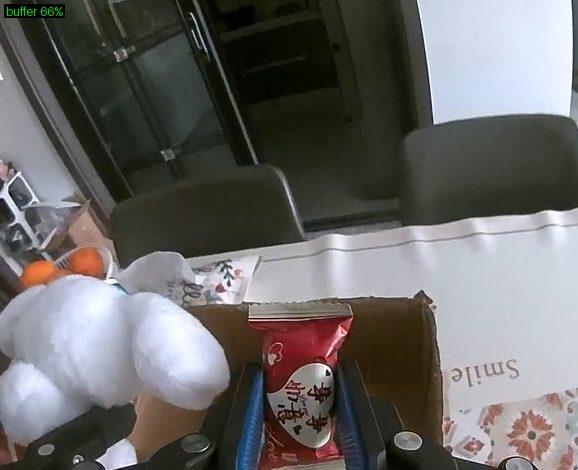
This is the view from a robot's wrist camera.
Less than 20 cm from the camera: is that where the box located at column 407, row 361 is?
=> no
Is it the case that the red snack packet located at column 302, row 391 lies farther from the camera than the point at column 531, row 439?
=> no
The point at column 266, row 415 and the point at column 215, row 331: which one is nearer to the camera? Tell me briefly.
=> The point at column 266, row 415.
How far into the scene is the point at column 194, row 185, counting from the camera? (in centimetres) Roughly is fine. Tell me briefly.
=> Looks like 61 cm.
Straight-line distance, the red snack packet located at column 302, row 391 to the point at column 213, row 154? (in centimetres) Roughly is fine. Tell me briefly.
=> I get 157 cm.
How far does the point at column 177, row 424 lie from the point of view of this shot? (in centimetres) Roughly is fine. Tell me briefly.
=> That's 30 cm.
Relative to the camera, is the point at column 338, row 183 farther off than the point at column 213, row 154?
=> yes
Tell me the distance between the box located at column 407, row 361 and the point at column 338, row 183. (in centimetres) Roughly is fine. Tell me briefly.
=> 169 cm or so.
